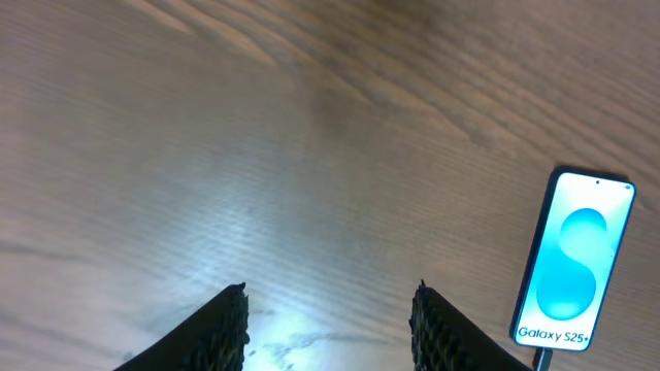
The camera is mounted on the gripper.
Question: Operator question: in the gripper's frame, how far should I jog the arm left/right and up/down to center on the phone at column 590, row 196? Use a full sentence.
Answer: The gripper should go 21.5 centimetres to the right and 5.8 centimetres down.

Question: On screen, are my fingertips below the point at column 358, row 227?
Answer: Yes.

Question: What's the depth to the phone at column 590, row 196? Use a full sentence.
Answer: The phone has a depth from the camera of 27.7 centimetres.

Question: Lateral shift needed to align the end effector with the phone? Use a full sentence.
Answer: The side offset from the fingertips to the phone works out to 21.5 centimetres to the right.

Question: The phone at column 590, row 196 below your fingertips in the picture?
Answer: No.

